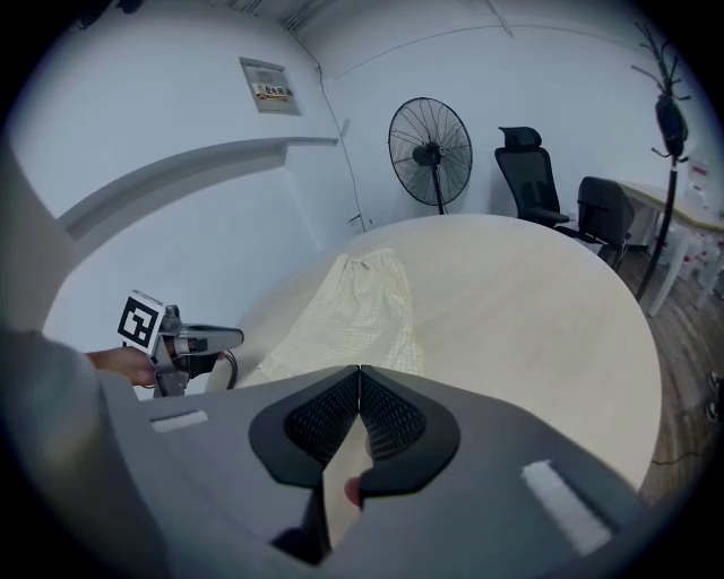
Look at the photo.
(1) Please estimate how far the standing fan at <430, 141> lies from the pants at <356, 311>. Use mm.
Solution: They're about 1309 mm apart.
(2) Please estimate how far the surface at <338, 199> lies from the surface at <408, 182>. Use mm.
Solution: They're about 714 mm apart.
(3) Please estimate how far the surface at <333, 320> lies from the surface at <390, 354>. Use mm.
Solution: They're about 148 mm apart.
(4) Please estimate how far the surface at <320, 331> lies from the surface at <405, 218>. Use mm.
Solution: They're about 1645 mm apart.
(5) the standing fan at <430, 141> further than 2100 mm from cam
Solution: No
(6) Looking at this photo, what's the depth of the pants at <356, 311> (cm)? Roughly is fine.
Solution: About 33 cm.
